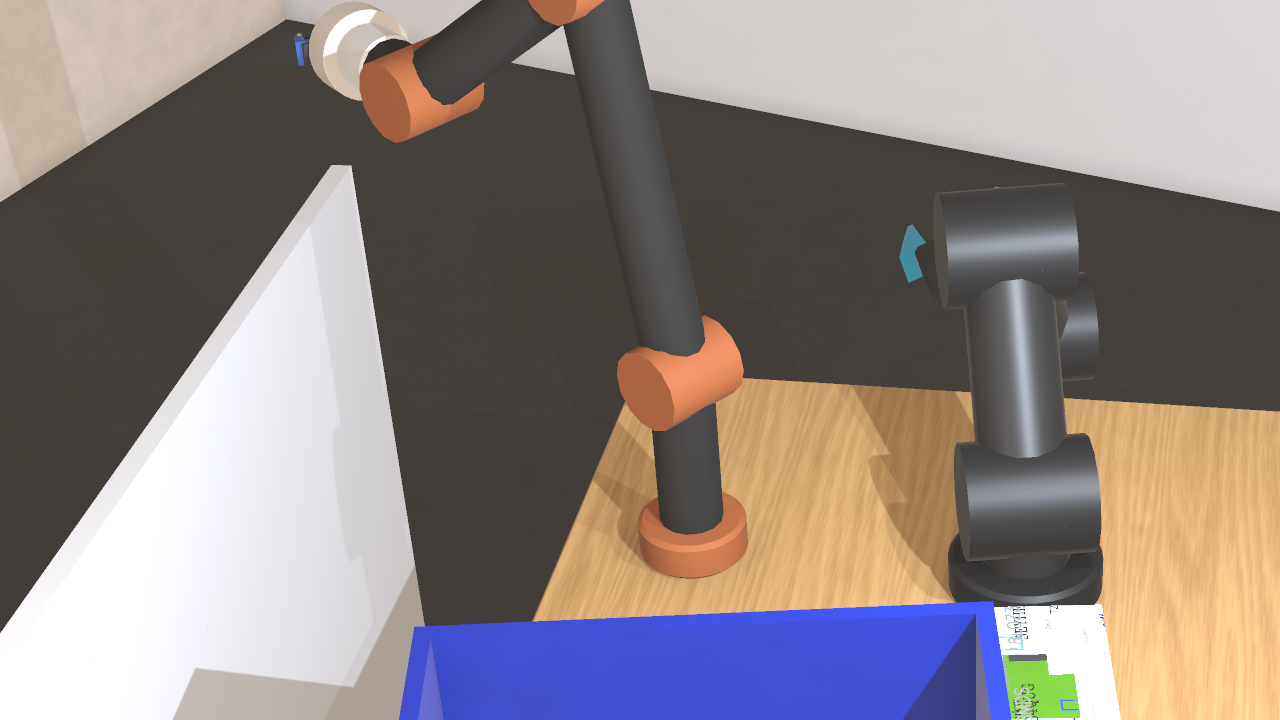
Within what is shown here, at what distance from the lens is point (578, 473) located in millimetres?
3546

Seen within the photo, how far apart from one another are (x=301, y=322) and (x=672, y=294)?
0.425m

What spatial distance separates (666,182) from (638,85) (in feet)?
0.281

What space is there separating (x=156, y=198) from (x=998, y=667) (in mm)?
3077

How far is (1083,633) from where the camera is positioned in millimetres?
1851

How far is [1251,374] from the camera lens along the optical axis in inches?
142.92

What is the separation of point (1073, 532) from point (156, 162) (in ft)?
9.659

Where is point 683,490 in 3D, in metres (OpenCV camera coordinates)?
(0.037, 0.110, 2.009)

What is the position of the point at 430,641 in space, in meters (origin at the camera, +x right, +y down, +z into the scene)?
(-0.145, 0.194, 1.645)

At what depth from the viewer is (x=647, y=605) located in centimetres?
201.2

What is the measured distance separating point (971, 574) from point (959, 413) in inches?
11.44

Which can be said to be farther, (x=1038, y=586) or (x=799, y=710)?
(x=1038, y=586)

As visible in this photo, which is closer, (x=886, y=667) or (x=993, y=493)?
(x=886, y=667)

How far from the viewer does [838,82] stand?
172.39 inches

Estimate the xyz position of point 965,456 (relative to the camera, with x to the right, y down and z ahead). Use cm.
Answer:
(26.2, 7.8, 192.1)

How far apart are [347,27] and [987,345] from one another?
62.9cm

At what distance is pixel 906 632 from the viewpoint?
1634mm

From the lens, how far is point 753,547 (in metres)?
2.069

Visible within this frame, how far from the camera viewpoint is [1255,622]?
76.10 inches

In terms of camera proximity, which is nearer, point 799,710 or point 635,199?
point 799,710

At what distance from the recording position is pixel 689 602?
2.012m
